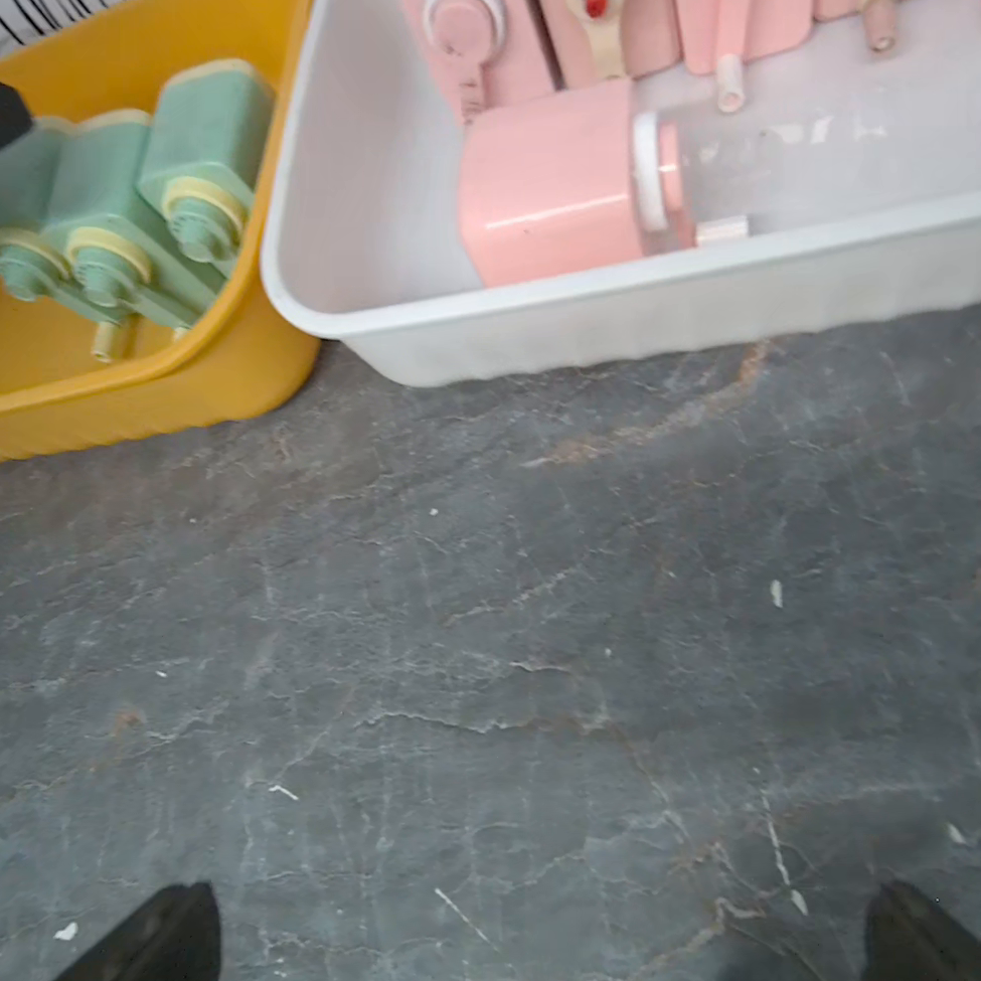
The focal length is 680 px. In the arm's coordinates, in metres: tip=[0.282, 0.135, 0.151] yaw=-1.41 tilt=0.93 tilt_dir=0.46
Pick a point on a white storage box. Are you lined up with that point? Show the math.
White storage box: at (970, 169)
Spot straight below the gripper: (699, 881)
Gap right in the image ≈ 0.124 m
Gap up in the image ≈ 0.231 m
Image right, in the arm's axes = (cos(yaw), sin(yaw)) = (cos(-1.41), sin(-1.41)) = (0.160, -0.987)
Image up, in the arm's axes = (-sin(yaw), cos(yaw)) = (0.987, 0.160)
Move = gap right × image right + gap up × image up = 0.124 × (0.160, -0.987) + 0.231 × (0.987, 0.160) = (0.248, -0.085) m
Goal = tip + move = (0.282, 0.135) + (0.248, -0.085) = (0.530, 0.050) m
Length of the move = √(0.248² + (-0.085)²) = 0.262 m
Lined up (within 0.02 m)? 0.262 ≥ 0.02, so no
